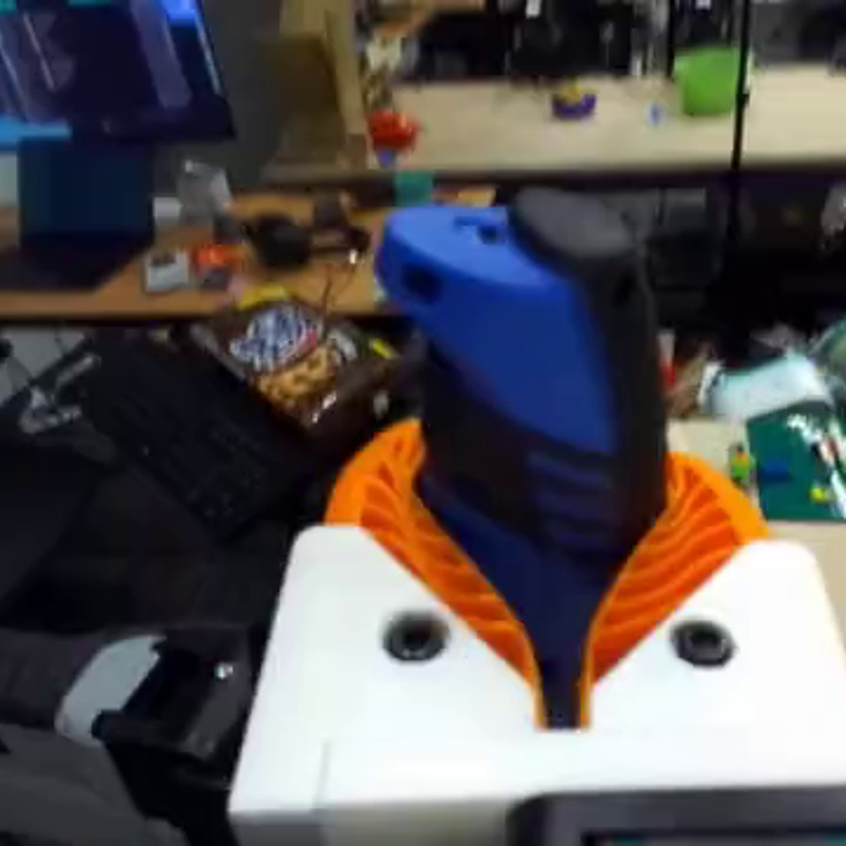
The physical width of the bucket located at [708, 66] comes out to 0.17 meters.
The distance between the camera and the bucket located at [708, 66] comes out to 2.42 meters.
